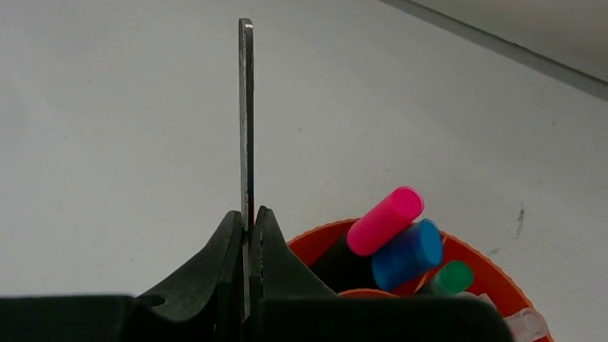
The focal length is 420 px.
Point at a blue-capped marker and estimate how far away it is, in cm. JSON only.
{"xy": [413, 252], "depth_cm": 19.1}
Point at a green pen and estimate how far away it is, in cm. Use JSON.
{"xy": [454, 277], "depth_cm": 13.4}
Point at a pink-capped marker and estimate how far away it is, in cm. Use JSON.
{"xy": [345, 268], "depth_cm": 20.7}
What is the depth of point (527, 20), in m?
0.348
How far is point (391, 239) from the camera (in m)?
0.201
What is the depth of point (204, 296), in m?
0.076
